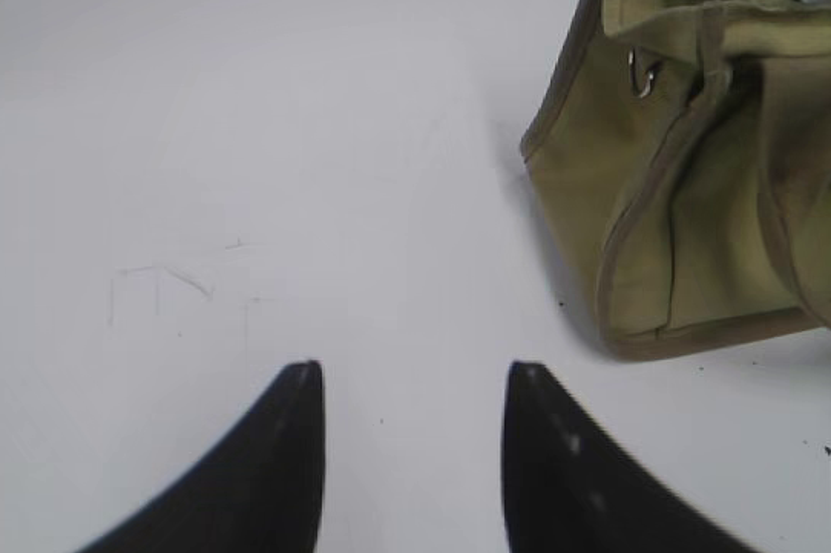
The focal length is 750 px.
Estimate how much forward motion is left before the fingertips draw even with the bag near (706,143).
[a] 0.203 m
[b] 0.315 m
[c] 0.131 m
[a] 0.203 m
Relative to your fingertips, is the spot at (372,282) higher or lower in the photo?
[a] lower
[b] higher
[b] higher
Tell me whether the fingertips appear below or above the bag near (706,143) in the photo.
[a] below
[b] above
[a] below
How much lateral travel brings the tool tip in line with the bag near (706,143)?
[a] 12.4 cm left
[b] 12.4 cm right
[b] 12.4 cm right
